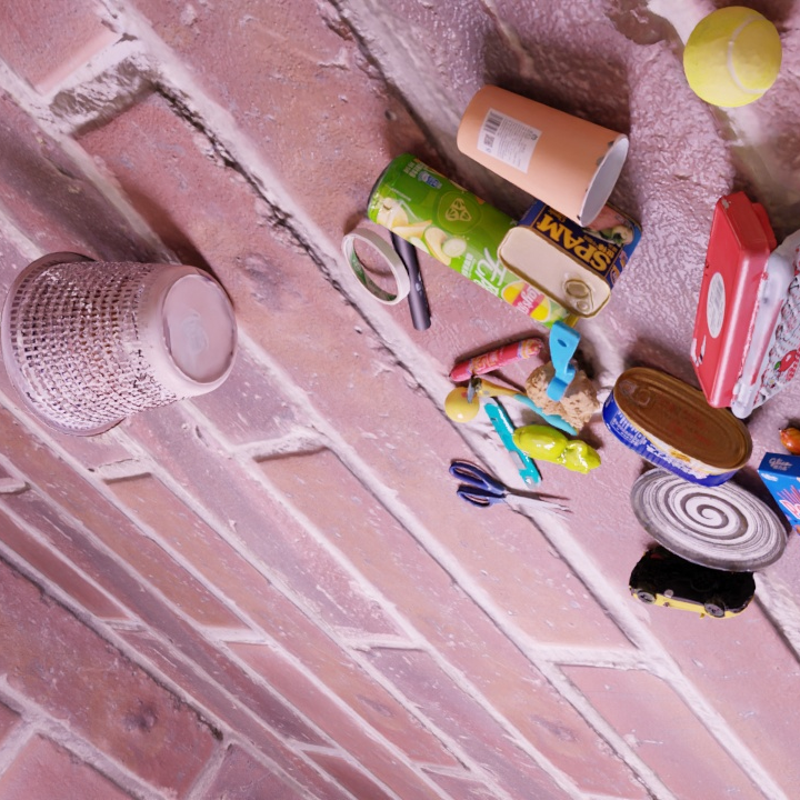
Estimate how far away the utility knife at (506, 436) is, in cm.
119.5
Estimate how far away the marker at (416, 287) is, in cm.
104.6
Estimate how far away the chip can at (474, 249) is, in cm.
92.3
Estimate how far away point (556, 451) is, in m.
1.128
